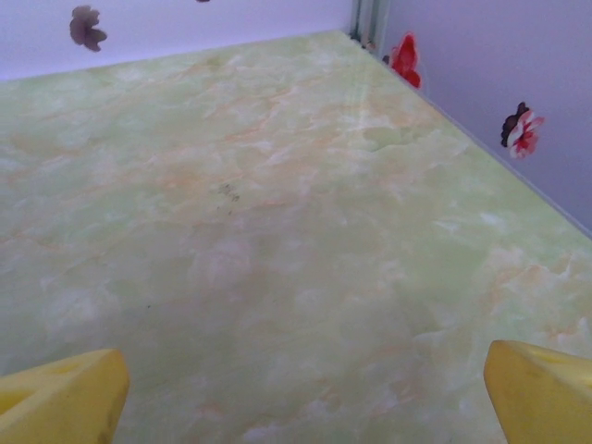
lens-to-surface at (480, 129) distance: 34.6 centimeters.
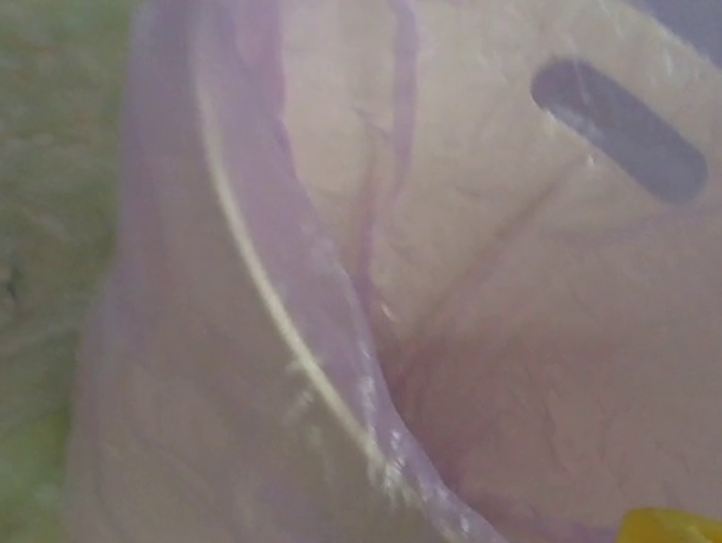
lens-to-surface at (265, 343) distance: 11.5 centimeters.
